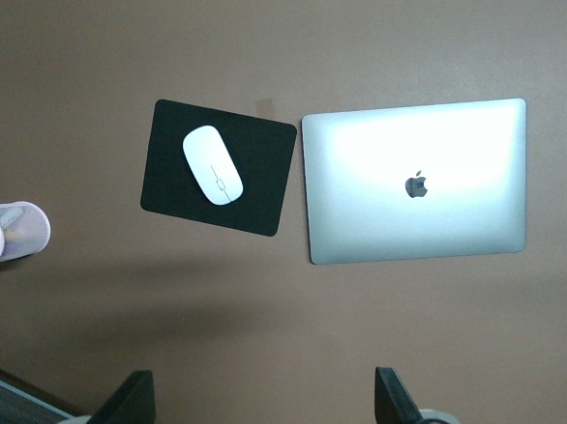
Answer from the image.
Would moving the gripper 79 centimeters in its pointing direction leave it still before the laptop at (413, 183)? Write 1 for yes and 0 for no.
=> 0
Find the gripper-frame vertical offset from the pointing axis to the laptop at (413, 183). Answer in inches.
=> The TCP, moving up or down in gripper coordinates to center on the laptop at (413, 183), needs to go 4.1 inches up.
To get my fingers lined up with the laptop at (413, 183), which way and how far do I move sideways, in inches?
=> For the laptop at (413, 183): 7.1 inches to the right.
